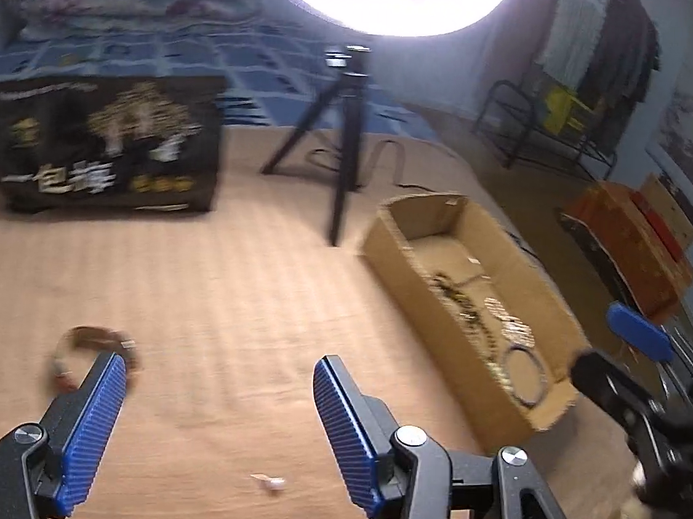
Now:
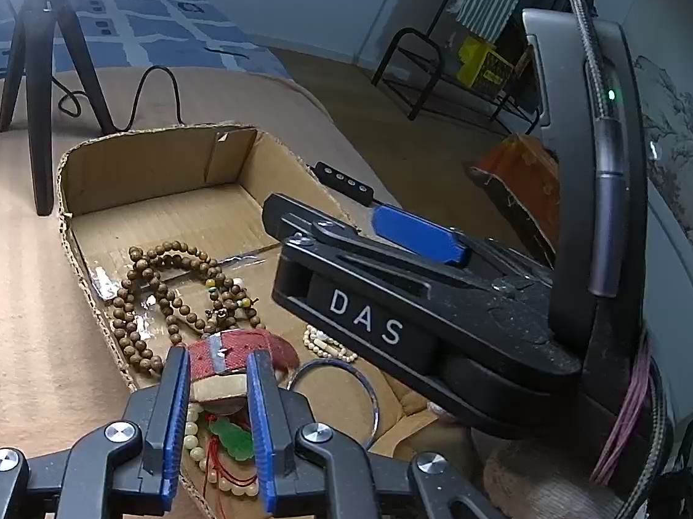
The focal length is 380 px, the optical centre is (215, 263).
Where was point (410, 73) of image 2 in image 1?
[503, 122]
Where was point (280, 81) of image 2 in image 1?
[439, 147]
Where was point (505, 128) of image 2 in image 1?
[586, 172]
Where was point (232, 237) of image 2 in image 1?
[458, 269]
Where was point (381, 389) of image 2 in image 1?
[543, 366]
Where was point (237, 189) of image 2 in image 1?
[452, 238]
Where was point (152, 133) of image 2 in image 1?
[420, 196]
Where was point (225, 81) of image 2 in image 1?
[408, 148]
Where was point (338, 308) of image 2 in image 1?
moved
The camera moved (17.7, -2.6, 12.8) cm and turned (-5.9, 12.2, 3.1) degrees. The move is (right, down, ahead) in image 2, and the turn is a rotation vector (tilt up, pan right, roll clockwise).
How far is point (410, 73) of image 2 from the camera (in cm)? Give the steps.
Same point in image 1: (503, 122)
Lens distortion: too large to triangulate
Depth by eye ≈ 187.9 cm
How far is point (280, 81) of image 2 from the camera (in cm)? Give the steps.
Same point in image 1: (439, 147)
Lens distortion: too large to triangulate
Depth by eye ≈ 52.6 cm
